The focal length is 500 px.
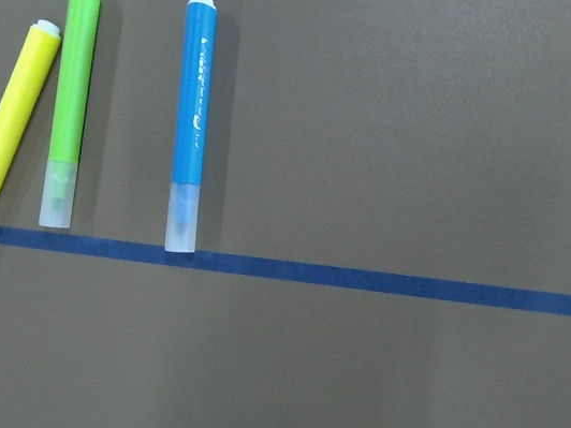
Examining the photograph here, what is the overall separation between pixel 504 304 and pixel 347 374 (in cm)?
8.5

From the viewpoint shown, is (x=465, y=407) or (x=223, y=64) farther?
(x=223, y=64)

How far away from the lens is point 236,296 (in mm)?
259

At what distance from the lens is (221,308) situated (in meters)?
0.260

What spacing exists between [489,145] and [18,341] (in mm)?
270

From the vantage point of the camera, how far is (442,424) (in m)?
0.244

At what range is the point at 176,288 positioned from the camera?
0.863 feet

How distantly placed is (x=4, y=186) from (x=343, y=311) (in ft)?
0.654

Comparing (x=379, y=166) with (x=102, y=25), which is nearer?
(x=379, y=166)

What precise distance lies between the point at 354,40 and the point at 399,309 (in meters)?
0.140

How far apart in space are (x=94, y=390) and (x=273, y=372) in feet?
0.319

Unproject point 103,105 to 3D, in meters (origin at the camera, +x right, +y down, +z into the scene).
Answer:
(-0.100, -0.060, 0.271)

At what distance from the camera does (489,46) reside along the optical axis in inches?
9.68

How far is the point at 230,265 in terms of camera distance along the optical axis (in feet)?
0.852

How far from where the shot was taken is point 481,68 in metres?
0.246

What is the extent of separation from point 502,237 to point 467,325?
0.153 ft

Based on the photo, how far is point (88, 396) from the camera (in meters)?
0.268

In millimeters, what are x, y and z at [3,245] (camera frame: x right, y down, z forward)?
(-157, 17, 276)

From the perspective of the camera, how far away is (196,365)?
0.855 feet

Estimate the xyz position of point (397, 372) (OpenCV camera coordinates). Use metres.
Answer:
(0.056, 0.079, 0.247)
